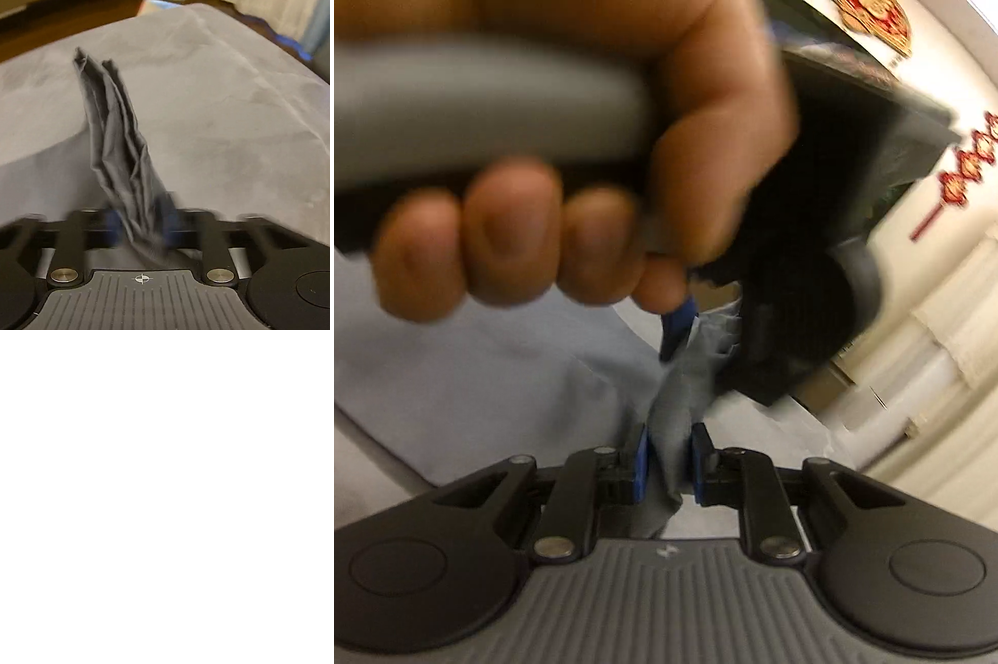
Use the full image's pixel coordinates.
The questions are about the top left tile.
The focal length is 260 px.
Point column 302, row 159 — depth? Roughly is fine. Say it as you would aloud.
Thirty-two centimetres.
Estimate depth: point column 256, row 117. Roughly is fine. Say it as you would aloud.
Thirty-five centimetres.
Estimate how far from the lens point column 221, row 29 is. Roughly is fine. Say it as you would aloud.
Fifty centimetres.
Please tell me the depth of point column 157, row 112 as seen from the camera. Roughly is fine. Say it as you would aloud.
Thirty-three centimetres.
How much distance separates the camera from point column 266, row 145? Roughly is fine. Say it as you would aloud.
Thirty-three centimetres.
